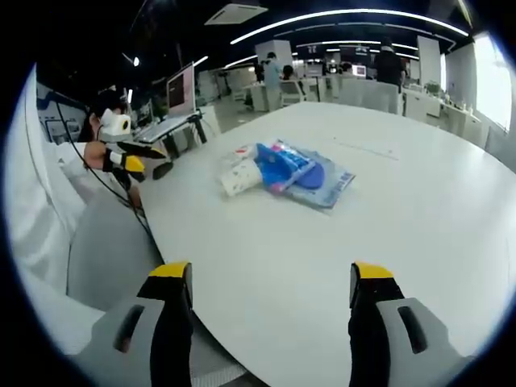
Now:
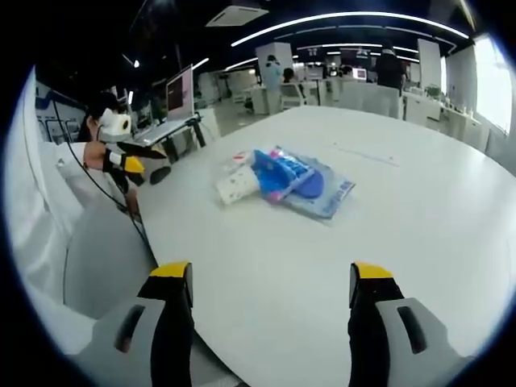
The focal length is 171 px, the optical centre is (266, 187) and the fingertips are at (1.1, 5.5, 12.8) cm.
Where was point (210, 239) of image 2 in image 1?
[214, 231]
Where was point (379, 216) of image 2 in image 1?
[379, 207]
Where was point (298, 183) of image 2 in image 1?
[299, 175]
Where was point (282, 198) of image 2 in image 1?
[284, 189]
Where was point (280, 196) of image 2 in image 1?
[283, 187]
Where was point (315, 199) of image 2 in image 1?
[316, 190]
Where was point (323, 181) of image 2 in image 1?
[324, 172]
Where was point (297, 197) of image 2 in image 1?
[298, 188]
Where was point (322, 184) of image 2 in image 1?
[322, 175]
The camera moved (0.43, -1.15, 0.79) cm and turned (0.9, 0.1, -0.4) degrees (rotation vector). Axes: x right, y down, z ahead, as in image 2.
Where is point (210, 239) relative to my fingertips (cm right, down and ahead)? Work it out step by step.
Match in image 1: (214, 231)
Lens distortion: small
Without the rotation = (214, 231) rotated by (-0.9, -0.1, 0.4) degrees = (213, 234)
Parallax in y = 234 - 239 = -5 px, too small to triangulate
Depth ≈ 30.2 cm
Right of the camera ≈ -10.7 cm
Down from the camera ≈ 9.9 cm
From the fingertips = (right, down, depth) - fingertips = (-10.7, 9.9, 30.2) - (1.1, 5.5, 12.8) = (-11.8, 4.4, 17.4) cm
If I closed now, would that point be between the fingertips? no
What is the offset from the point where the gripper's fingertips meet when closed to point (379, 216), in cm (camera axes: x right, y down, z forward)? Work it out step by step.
Match in image 1: (379, 207)
Lens distortion: too large to triangulate
Depth ≈ 27.1 cm
Right of the camera ≈ 21.3 cm
Down from the camera ≈ 5.4 cm
From the fingertips = (right, down, depth) - fingertips = (21.3, 5.4, 27.1) - (1.1, 5.5, 12.8) = (20.2, -0.1, 14.3) cm
If I closed now, would that point be between the fingertips? no
